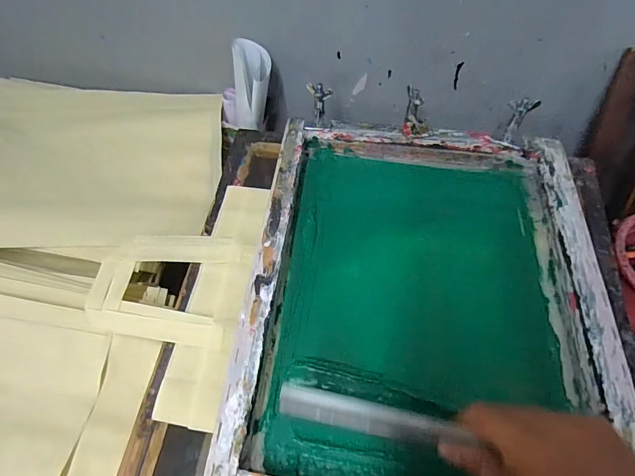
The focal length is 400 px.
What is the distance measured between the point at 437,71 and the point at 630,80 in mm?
239

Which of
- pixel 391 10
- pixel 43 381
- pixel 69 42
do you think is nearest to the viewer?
pixel 43 381

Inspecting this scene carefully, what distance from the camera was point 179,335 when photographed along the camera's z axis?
1.466ft

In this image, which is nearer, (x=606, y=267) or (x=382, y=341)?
(x=382, y=341)

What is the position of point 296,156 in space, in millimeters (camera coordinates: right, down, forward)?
(-27, -103, 506)

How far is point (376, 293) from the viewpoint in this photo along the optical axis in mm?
447

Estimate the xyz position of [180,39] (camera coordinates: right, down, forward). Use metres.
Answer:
(-0.263, -0.381, 0.755)

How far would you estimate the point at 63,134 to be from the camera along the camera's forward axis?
663 millimetres

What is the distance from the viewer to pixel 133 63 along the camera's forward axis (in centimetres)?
72.7

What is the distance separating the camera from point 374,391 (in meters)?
0.390

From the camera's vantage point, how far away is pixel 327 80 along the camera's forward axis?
646 mm

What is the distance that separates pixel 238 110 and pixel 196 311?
0.380m

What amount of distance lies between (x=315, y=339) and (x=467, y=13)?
0.460 meters

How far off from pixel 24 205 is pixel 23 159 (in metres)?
0.091

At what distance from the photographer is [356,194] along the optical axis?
0.527 meters

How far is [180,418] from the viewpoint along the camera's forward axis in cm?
40.0

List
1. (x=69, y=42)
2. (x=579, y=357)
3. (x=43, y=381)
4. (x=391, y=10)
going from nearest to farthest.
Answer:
(x=579, y=357)
(x=43, y=381)
(x=391, y=10)
(x=69, y=42)

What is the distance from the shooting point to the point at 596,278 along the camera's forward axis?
421 mm

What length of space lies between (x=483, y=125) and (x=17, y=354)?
0.725 metres

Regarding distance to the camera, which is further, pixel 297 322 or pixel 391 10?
pixel 391 10

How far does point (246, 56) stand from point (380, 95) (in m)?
0.221

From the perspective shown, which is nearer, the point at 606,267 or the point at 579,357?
the point at 579,357

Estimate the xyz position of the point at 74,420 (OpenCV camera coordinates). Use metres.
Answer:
(-0.283, 0.213, 0.451)
